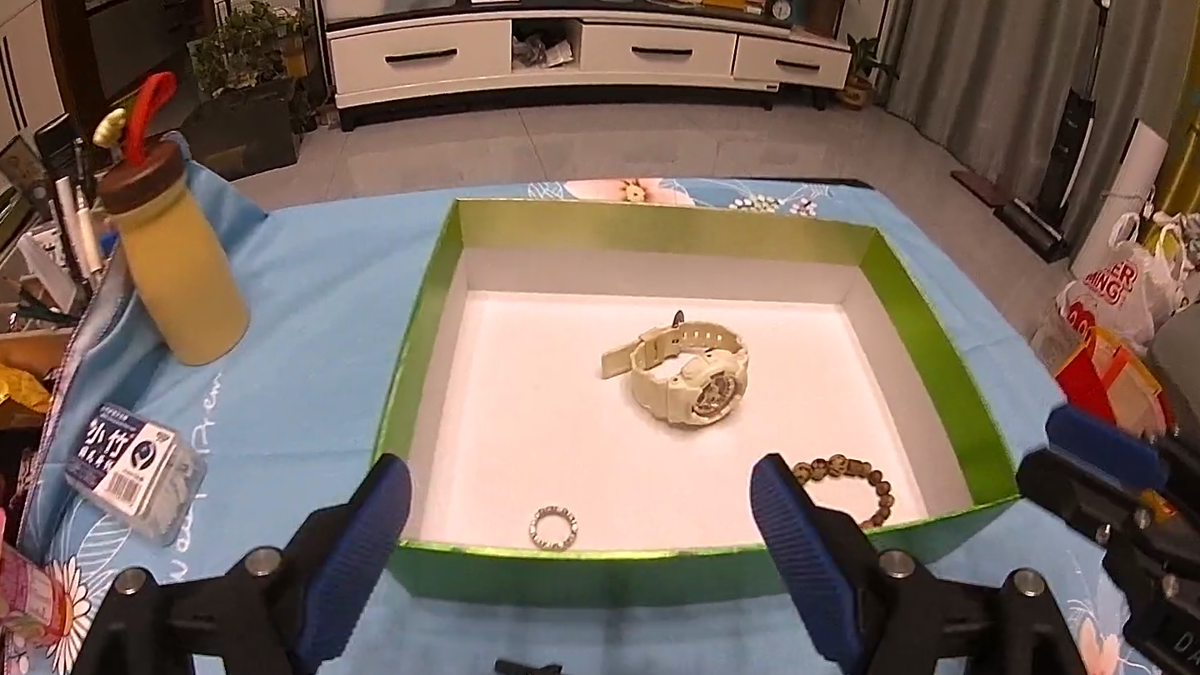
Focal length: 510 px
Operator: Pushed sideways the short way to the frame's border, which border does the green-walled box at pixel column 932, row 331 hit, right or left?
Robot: right
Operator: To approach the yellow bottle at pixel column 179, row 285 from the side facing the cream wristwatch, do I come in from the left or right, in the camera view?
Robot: right
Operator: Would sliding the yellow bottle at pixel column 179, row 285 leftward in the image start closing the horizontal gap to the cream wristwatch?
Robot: no
